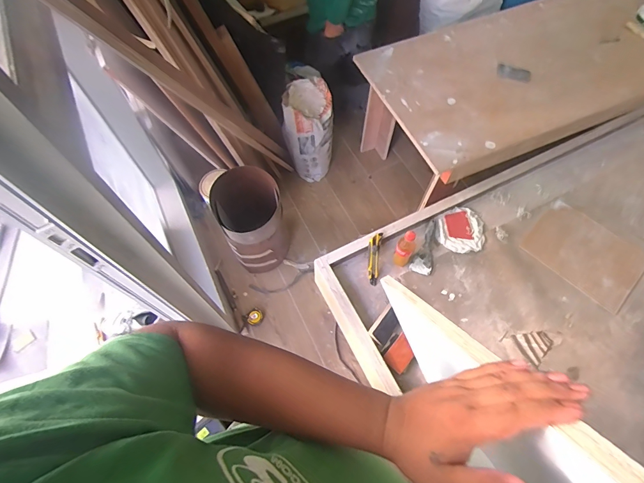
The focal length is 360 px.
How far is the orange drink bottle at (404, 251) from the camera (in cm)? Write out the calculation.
Endpoints: (413, 231), (397, 265)
Actual size ≈ 11.9 cm
Size in the image = √((413 − 397)² + (265 − 231)²) = 38 px
Depth = focal length × actual size / size in the image = 360 × 11.9 / 38 = 112.7 cm
